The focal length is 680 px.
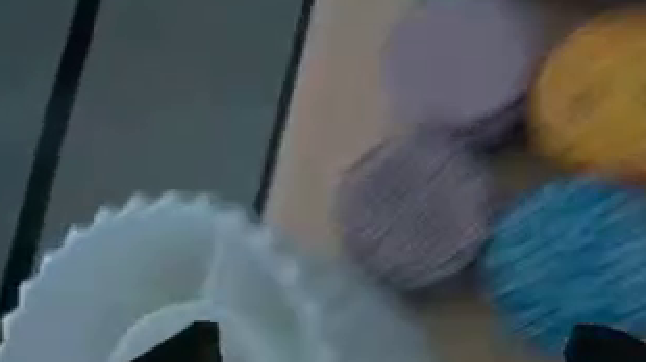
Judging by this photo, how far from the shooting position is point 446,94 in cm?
25.8

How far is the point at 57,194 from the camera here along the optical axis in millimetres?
1427

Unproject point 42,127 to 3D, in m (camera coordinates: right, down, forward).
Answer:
(-0.616, -0.115, 1.502)

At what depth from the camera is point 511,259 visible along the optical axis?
229mm

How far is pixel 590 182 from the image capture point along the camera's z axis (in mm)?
228

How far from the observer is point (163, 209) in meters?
0.191

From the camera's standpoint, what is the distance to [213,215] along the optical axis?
183 millimetres

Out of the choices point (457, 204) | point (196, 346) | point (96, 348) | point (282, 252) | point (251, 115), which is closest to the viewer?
point (196, 346)

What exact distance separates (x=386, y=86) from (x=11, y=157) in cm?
143.8

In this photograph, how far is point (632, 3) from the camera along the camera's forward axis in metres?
0.265

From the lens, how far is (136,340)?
206mm

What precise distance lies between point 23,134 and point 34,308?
4.738 feet

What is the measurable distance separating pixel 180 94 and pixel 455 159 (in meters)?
1.188

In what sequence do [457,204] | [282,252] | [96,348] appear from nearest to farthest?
[282,252] → [96,348] → [457,204]

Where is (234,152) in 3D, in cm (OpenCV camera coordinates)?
(-16.7, -5.1, 129.2)

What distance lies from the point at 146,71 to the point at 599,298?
1326 mm

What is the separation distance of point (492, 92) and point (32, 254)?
134.8 centimetres

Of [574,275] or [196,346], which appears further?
[574,275]

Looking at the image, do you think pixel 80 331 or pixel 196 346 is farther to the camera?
pixel 80 331

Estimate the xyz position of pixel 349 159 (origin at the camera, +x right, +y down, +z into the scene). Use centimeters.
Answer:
(1.2, -1.0, 31.1)

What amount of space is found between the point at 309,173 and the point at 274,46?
105.0 cm

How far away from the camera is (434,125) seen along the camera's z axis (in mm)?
259

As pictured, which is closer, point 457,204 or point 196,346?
point 196,346
